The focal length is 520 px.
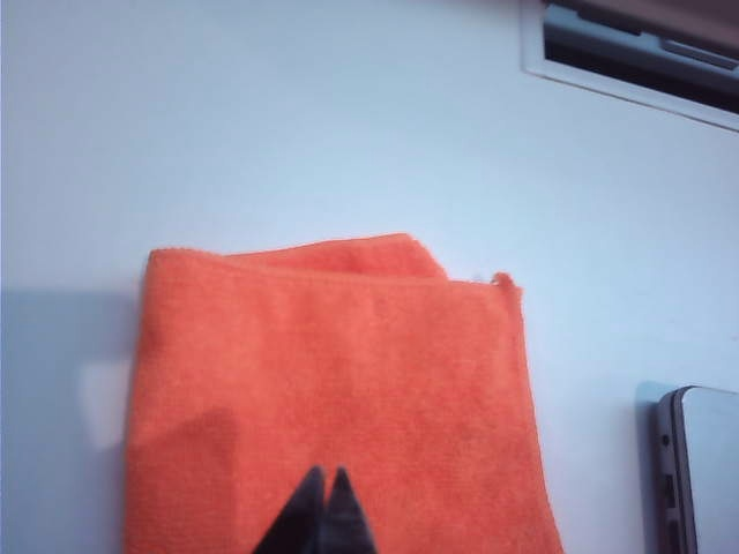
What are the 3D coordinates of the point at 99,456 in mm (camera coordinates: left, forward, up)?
(98, 185, -63)

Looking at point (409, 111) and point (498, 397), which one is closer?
point (498, 397)

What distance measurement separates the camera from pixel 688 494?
0.686 feet

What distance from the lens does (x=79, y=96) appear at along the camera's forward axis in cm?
23.9

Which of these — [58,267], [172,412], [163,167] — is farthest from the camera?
[163,167]

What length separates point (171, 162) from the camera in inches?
9.32

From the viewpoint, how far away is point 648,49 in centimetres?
37.0

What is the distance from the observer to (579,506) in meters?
0.219

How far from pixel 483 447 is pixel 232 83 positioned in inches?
8.14

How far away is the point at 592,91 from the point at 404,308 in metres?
0.213

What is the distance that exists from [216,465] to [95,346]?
0.220ft

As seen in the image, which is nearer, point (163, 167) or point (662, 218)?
point (163, 167)

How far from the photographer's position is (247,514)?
0.176m

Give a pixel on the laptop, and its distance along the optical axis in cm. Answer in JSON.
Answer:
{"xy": [698, 469], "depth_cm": 21.4}

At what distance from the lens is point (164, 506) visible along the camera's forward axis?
171 mm

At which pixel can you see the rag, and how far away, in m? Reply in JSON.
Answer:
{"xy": [328, 398], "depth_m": 0.200}

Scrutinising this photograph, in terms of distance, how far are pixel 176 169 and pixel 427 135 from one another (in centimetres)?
12.8

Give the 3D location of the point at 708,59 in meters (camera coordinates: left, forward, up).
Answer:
(-0.241, 0.384, 0.160)

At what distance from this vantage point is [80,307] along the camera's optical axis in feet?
0.666
